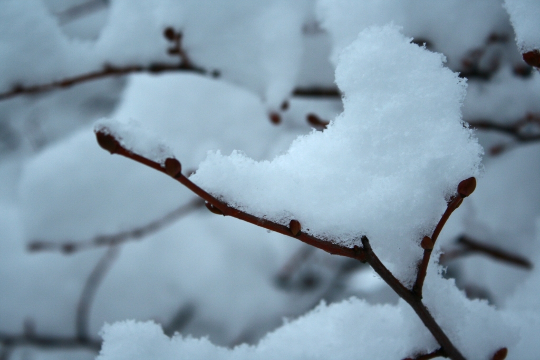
Operator: If I'm looking through this camera, how far away is the blurry branch in background at (118, 236)? Tell me briefly.
Robot: 8.4 inches.
Operator: How far do you reckon the spot at pixel (215, 114) is from the blurry branch in background at (118, 236)? Tell me briefly.
Robot: Roughly 2.9 inches.
Operator: Which sits closer to the camera, the spot at pixel (176, 25) or the spot at pixel (129, 128), in this frame? Tell me briefly.
Robot: I'd say the spot at pixel (129, 128).
Operator: The spot at pixel (241, 65) is how far from the spot at pixel (129, 128)? Tell me briefly.
Robot: ~3.3 inches
Operator: How do the spot at pixel (241, 65) and the spot at pixel (215, 114) compare, which is closer to the camera? Tell me briefly.
Robot: The spot at pixel (241, 65), by the look of it.
